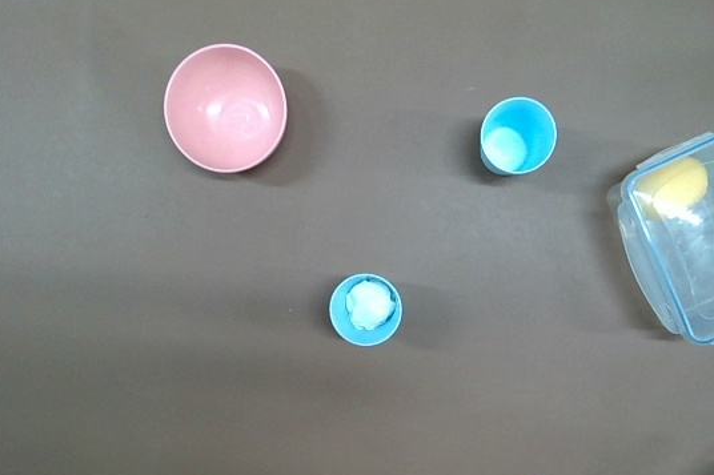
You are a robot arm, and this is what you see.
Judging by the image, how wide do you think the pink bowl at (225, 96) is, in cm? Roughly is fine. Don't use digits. Thirteen centimetres.
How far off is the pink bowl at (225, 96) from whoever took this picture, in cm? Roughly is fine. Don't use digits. Fifty-nine centimetres.
